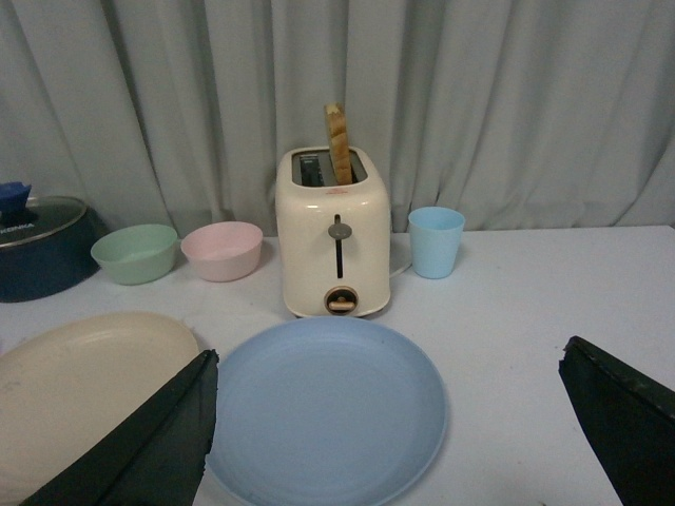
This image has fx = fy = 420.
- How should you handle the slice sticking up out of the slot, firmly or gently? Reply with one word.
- Gently
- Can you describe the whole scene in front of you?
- A white tabletop stands in front of a light grey curtain, with a cream toaster near the middle holding a piece of bread. Two plates, one blue and one cream, lie in front, while a dark pot, a green bowl and a pink bowl sit to the left and a light blue cup to the right. Dark gripper fingers reach in from both lower sides.
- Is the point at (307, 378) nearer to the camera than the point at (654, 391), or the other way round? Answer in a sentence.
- Of the two, the point at (654, 391) and the point at (307, 378), the one nearest the camera is the point at (654, 391).
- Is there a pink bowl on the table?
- Yes, there is.
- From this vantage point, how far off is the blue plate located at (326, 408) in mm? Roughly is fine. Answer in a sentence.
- The photo places the blue plate located at (326, 408) at a depth of 402mm.
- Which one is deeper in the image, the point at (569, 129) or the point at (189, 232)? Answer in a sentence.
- Measured from the camera, the farther of the point at (189, 232) and the point at (569, 129) is the point at (189, 232).
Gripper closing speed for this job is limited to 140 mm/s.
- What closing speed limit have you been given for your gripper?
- My gripper closing speed is limited to 140 mm/s.
